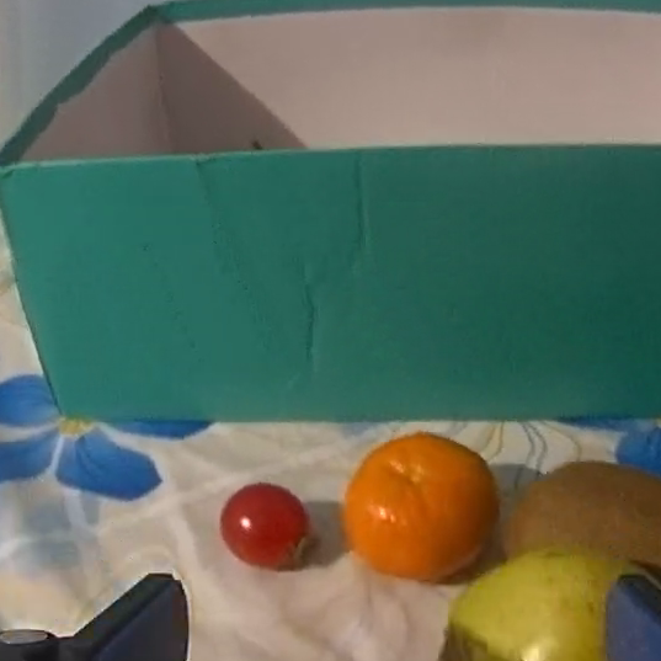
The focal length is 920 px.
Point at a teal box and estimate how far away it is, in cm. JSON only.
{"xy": [405, 197], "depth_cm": 27.6}
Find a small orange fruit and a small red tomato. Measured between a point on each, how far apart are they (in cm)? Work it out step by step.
Small orange fruit: at (420, 508), depth ≈ 26.0 cm
Small red tomato: at (262, 524), depth ≈ 27.3 cm
Gap in the image plane ≈ 4.7 cm
Depth gap = 27.3 − 26.0 = 1.3 cm
Straight-line distance = √(gap in the image plane² + depth gap²) = √(4.7² + 1.3²) = 4.9 cm
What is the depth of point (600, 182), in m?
0.271
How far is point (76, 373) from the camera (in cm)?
32.9
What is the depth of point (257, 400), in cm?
33.2
